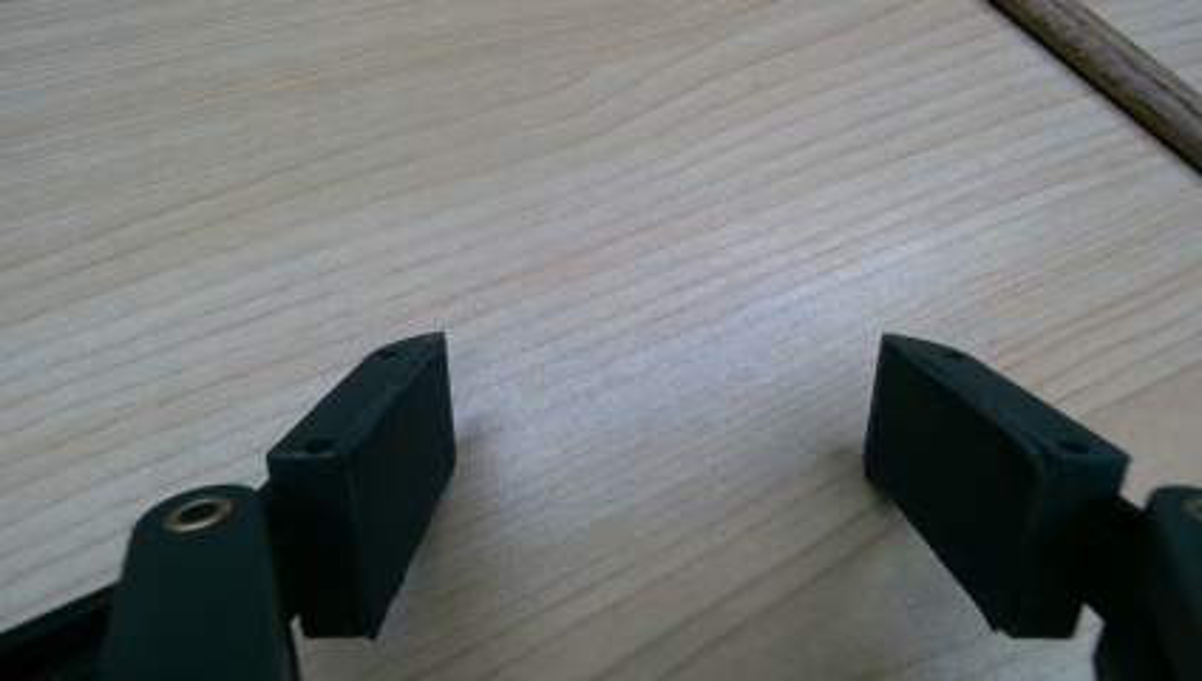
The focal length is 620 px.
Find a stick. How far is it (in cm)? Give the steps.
Location: (1115, 63)
Edge pixels: (1094, 87), (1130, 43)
Apparent size = √((1130 - 1094)² + (87 - 43)²) = 57 px
Actual size ≈ 1.5 cm
Depth = focal length × actual size / apparent size = 620 × 1.5 / 57 = 16.3 cm
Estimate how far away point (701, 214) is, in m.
0.132
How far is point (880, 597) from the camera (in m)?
0.095
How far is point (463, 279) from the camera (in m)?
0.123
